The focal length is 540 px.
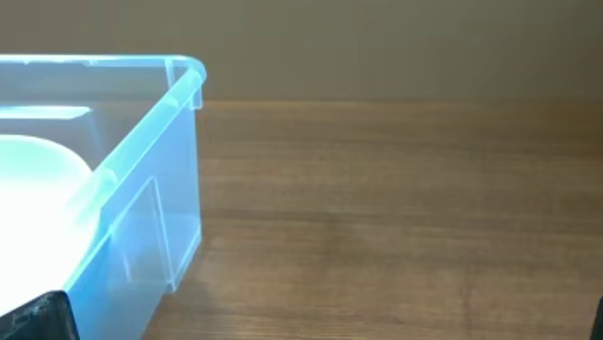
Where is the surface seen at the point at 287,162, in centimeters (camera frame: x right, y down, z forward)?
(-1.2, -0.8, 51.9)

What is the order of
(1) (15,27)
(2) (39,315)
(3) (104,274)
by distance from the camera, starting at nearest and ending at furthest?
1. (2) (39,315)
2. (3) (104,274)
3. (1) (15,27)

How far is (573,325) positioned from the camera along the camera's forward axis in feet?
1.07

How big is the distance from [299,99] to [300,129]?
0.08 meters

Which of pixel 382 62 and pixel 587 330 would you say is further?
pixel 382 62

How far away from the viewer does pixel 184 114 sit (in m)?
0.33

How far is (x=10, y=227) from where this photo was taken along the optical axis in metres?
0.36

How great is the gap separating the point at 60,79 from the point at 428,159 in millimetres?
319

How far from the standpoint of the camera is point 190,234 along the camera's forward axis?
40.5cm

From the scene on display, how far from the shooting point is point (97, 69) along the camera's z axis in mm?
394

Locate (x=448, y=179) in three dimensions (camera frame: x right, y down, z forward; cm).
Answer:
(13.3, 0.8, 47.8)

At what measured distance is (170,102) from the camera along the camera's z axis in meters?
0.32

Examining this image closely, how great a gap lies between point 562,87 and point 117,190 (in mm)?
530

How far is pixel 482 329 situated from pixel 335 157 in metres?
0.23

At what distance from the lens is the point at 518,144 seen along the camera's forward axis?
0.52 metres

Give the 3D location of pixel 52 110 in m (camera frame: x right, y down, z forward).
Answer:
(-0.181, -0.044, 0.408)

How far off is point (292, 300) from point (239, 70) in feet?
1.12

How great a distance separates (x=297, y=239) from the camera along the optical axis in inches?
16.53

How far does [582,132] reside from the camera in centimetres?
53.7

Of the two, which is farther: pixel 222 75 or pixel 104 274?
pixel 222 75

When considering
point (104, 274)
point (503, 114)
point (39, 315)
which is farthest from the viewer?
point (503, 114)

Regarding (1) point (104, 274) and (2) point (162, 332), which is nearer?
(1) point (104, 274)

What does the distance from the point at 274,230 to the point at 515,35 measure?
35.3 centimetres
